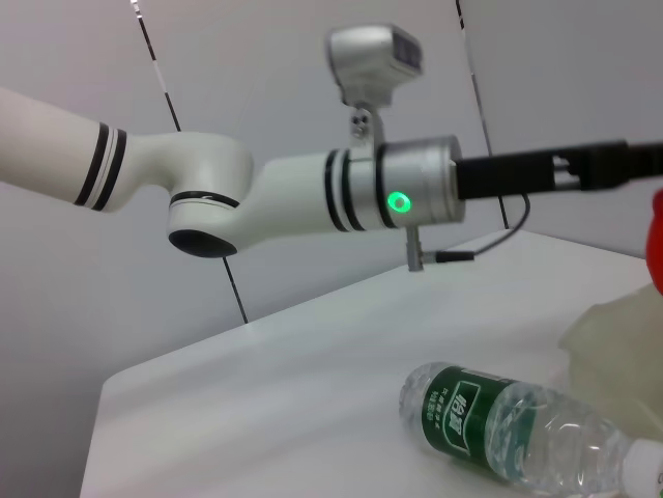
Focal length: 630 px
<question>How far off is point x=597, y=118 from whoever took this picture?</question>
<answer>about 0.675 metres</answer>
<question>Camera-to-point x=179, y=279 range?</question>
<answer>about 0.822 metres</answer>
<question>Of the two, point x=22, y=284 and point x=181, y=218, which is closest to the camera?</question>
<answer>point x=181, y=218</answer>
<question>How far away does point x=259, y=411 sit from the point where this was shot?</question>
<answer>about 0.595 metres</answer>
<question>Quick one: point x=457, y=422 or point x=166, y=426, which is farther out from the camera?</question>
<answer>point x=166, y=426</answer>
<question>In the actual world, point x=166, y=426 is how far from point x=22, y=284?</question>
<answer>about 0.287 metres</answer>
